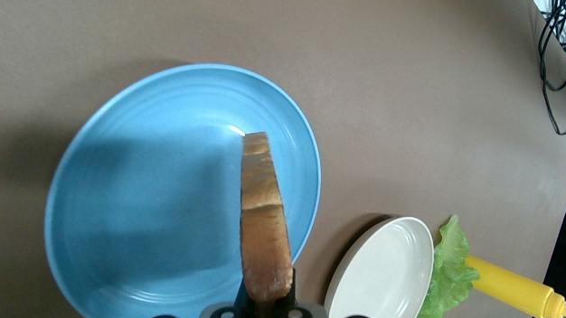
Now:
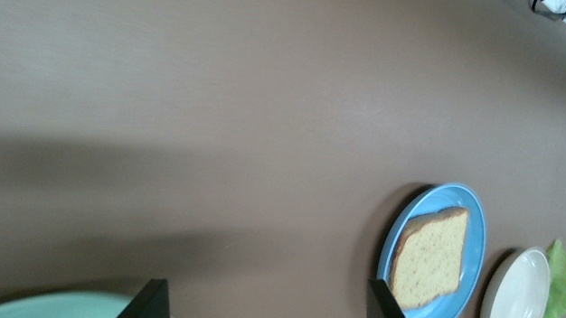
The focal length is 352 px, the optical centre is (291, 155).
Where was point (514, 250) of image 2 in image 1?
[389, 217]
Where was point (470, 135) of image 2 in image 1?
[313, 24]
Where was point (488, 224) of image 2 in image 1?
[346, 173]
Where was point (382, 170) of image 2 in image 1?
[96, 17]
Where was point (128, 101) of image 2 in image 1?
out of view
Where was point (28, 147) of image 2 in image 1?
out of view
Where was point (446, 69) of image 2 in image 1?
out of view
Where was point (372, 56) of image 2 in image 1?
out of view
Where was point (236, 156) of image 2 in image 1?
out of view
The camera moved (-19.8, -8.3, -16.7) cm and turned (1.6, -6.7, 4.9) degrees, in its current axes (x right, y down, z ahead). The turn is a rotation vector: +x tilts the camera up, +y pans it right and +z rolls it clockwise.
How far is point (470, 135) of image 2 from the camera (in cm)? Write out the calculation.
Same point in image 1: (313, 24)
Lens distortion: small
Corrected for the turn = (313, 24) rotated by (-1.6, 6.7, -4.9) degrees = (343, 30)
Shift in x = 343 - 470 = -127 px
Pixels from centre = 343 - 291 = 52 px
Depth = (focal length · move right - pixels from centre · move ahead) / shift = (352 · (-19.8) - 52 · (-16.7)) / (-127) = (-6969.6 - (-868.4)) / (-127) = -6101.2 / (-127) = 48.0 cm
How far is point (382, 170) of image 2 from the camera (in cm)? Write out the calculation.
Same point in image 1: (96, 17)
Lens distortion: small
Corrected for the turn = (96, 17) rotated by (-1.6, 6.7, -4.9) degrees = (139, 50)
Shift in x = 139 - 382 = -243 px
Pixels from centre = 139 - 291 = -152 px
Depth = (focal length · move right - pixels from centre · move ahead) / shift = (352 · (-19.8) - (-152) · (-16.7)) / (-243) = (-6969.6 - 2538.4) / (-243) = -9508 / (-243) = 39.1 cm
